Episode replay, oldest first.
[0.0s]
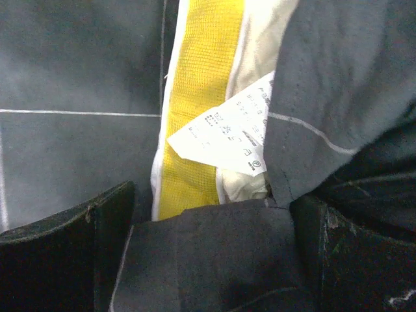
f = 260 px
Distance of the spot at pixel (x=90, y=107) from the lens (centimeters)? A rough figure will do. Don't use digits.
Fifteen centimetres
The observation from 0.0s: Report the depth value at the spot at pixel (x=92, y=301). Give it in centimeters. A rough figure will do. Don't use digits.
Ten centimetres
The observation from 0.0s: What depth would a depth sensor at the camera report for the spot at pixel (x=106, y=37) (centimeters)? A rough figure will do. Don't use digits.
Fifteen centimetres
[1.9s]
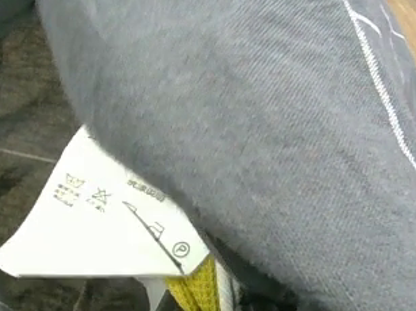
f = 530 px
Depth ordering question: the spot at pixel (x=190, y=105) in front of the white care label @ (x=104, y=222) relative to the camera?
Yes
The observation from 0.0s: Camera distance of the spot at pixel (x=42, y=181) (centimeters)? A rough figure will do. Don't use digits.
Fourteen centimetres
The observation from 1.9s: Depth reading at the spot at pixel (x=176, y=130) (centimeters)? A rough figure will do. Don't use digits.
Nine centimetres
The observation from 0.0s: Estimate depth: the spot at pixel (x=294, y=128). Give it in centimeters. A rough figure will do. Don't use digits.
Ten centimetres
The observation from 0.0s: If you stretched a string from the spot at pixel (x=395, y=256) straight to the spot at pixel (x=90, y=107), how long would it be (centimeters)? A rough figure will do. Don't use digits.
Sixteen centimetres
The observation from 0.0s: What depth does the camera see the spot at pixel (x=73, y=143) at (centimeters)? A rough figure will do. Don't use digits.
Fifteen centimetres
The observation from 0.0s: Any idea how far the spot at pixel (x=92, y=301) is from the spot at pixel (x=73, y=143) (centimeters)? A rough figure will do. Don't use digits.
Nine centimetres
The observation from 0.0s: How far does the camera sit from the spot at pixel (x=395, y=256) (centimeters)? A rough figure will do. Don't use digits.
Six centimetres
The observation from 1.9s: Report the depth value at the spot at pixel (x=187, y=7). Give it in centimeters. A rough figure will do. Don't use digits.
Ten centimetres
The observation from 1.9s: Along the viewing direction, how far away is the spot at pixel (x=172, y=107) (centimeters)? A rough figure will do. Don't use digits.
Ten centimetres
